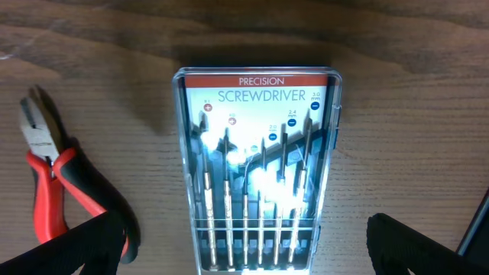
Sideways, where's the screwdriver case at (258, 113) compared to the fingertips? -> With respect to the gripper tips, the lateral displacement of the screwdriver case is 0.7 centimeters right.
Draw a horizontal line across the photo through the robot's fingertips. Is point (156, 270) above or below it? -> Point (156, 270) appears below the robot's fingertips in the photo.
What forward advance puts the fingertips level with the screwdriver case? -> Ignoring sideways offset, the screwdriver case is ahead of the fingertips along the gripper's pointing direction by 4.1 centimeters.
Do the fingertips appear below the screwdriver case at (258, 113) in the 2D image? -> Yes.
